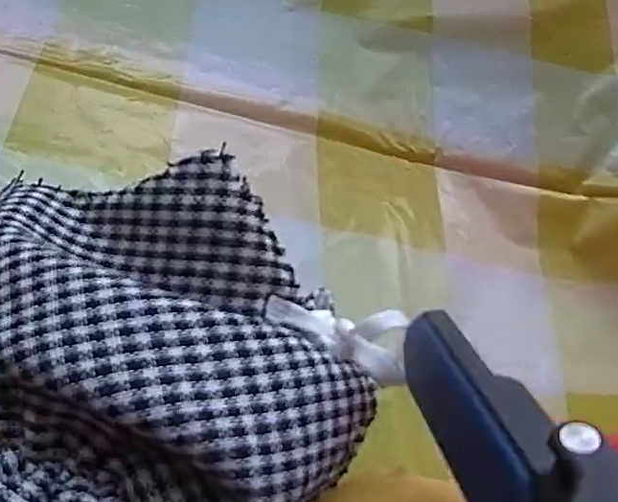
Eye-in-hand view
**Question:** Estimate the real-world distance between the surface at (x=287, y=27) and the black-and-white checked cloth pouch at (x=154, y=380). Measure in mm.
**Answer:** 194 mm

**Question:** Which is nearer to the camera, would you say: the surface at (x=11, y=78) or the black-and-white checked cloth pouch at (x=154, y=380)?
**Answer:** The closer one is the black-and-white checked cloth pouch at (x=154, y=380).

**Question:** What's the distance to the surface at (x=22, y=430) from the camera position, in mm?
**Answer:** 96 mm or so.

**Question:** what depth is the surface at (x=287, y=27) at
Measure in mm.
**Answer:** Roughly 247 mm from the viewpoint.

